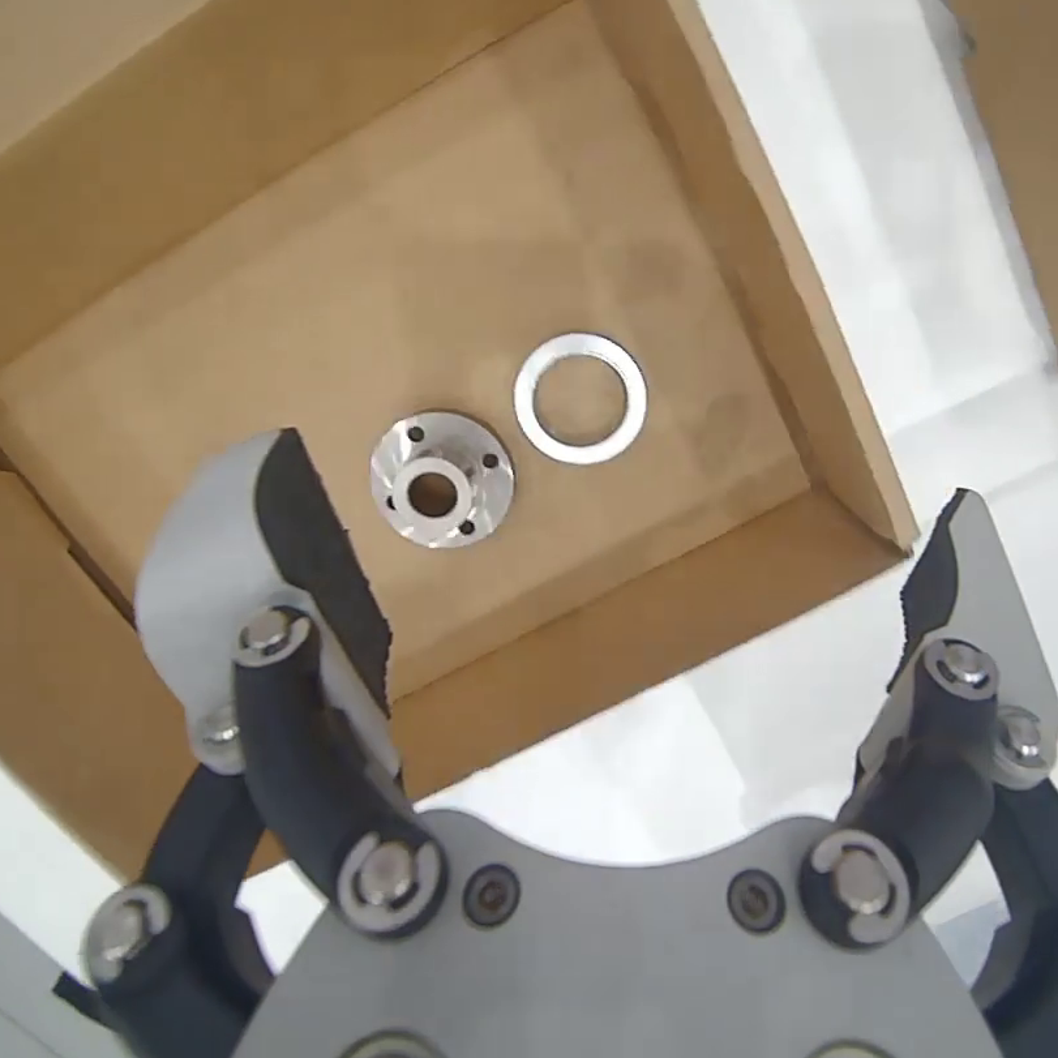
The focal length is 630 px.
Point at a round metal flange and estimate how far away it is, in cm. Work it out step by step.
Pixel: (442, 480)
Edge pixels: (371, 480), (513, 480)
Size in the image = 513 − 371 = 142 px
True size ≈ 5.6 cm
Distance from the camera = focal length × true size / size in the image = 630 × 5.6 / 142 = 24.8 cm
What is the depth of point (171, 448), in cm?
24.4
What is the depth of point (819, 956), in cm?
5.5
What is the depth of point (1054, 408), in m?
0.261
